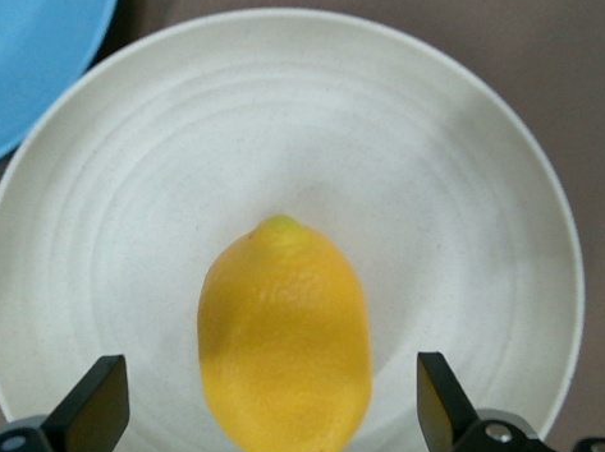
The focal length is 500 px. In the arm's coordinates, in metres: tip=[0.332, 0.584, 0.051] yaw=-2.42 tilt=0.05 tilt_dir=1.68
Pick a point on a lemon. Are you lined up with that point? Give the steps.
Lemon: at (285, 365)
Going straight down, the gripper lands at: (272, 361)
Error right in the picture ≈ 0.004 m
Error up in the picture ≈ -0.001 m
Picture right, in the arm's axes = (cos(yaw), sin(yaw)) = (cos(-2.42), sin(-2.42)) = (-0.751, -0.661)
Picture up, in the arm's axes = (-sin(yaw), cos(yaw)) = (0.661, -0.751)
Move = error right × picture right + error up × picture up = 0.004 × (-0.751, -0.661) + (-0.001) × (0.661, -0.751) = (-0.004, -0.002) m
New position = tip + move = (0.332, 0.584) + (-0.004, -0.002) = (0.328, 0.582) m
Length of the move = √((-0.004)² + (-0.002)²) = 0.004 m
Lined up (within 0.02 m)? 0.004 < 0.02, so yes
